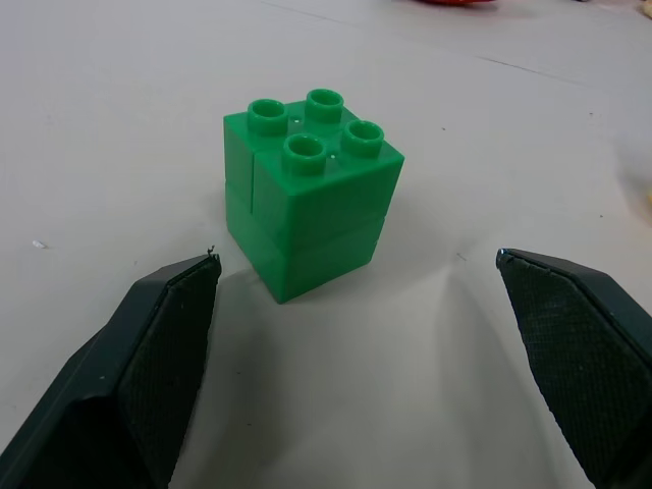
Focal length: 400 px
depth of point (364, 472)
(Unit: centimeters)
That's 8.2cm.
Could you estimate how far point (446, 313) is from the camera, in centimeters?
11.2cm, roughly.
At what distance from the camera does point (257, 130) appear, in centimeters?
I'd estimate 9.1cm.
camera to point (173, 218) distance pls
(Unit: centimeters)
It's about 12.2cm away.
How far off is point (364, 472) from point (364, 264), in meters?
About 0.055m, straight-line.
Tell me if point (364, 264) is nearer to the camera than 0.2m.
Yes
